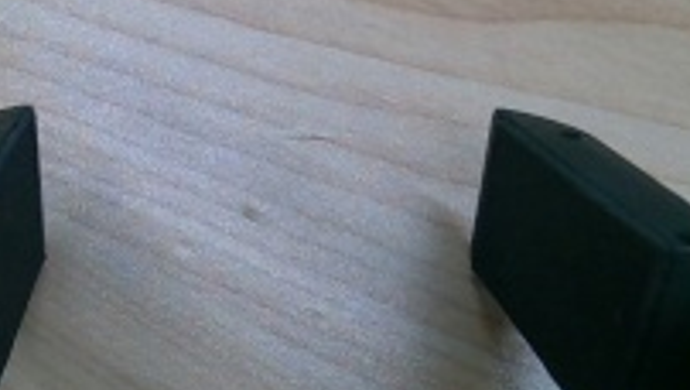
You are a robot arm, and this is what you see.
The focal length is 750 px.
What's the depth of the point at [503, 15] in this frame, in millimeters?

roughly 133mm

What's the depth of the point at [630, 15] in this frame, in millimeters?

roughly 137mm

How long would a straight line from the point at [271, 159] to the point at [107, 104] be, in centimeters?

roughly 2.7cm

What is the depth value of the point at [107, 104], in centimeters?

roughly 11.3cm

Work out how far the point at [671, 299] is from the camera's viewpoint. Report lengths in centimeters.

roughly 7.2cm

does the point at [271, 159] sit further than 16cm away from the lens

nope

